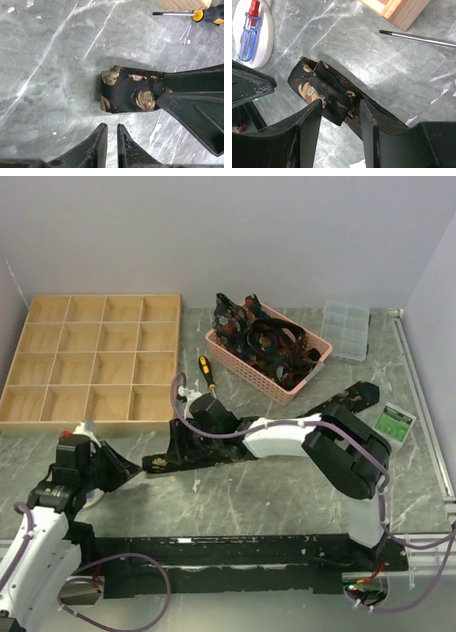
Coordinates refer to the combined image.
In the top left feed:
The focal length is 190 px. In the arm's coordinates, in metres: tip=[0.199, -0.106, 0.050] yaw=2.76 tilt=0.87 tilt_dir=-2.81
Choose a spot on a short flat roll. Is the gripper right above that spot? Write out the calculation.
Short flat roll: pixel (127, 90)
Spot straight below the gripper: (81, 110)
Gap right in the image ≈ 0.029 m
Gap up in the image ≈ 0.020 m
Image right, in the arm's axes = (cos(yaw), sin(yaw)) = (cos(2.76), sin(2.76)) = (-0.928, 0.372)
Image up, in the arm's axes = (-sin(yaw), cos(yaw)) = (-0.372, -0.928)
Move = gap right × image right + gap up × image up = 0.029 × (-0.928, 0.372) + 0.020 × (-0.372, -0.928) = (-0.034, -0.008) m
Target = tip + move = (0.199, -0.106) + (-0.034, -0.008) = (0.165, -0.114) m
Length of the move = √((-0.034)² + (-0.008)²) = 0.035 m
Lined up (within 0.02 m)? 0.035 ≥ 0.02, so no
